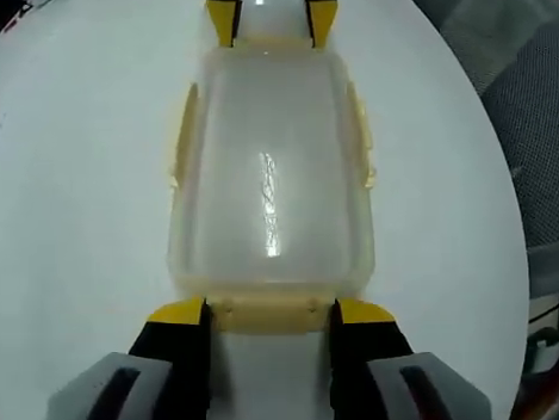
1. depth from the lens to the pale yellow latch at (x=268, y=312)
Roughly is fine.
Approx. 5 in
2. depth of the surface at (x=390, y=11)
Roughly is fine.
Approx. 8 in
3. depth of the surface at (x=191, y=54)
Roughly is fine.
Approx. 7 in
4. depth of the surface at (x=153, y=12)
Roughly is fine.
Approx. 8 in
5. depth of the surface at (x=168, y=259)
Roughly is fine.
Approx. 5 in
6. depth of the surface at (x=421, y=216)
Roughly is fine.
Approx. 5 in
